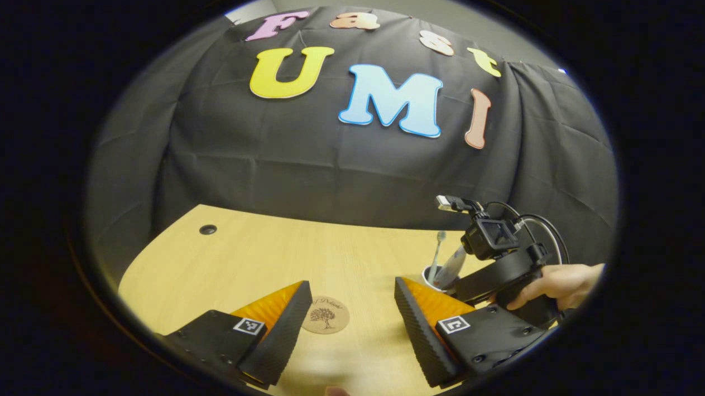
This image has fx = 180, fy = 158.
the black cloth wall located at (331, 163) vs the coaster located at (325, 315), which is further away

The black cloth wall.

In this picture, how far from the camera is point (278, 194)? Round it.

26 inches.

So how far away from us is point (324, 281) in this picture? Round it.

14 inches.

Along the viewing direction, how far away is point (437, 155)? Round it.

26 inches.

Please tell me the depth of point (447, 125) as seen from the camera. Round it.

25 inches.

How far away from the viewer does point (419, 174) sit? Round it.

27 inches.

quick q: point (306, 207) under 60 inches from the cam?

Yes.

Distance of point (204, 192) from the lens? Round it.

25 inches.

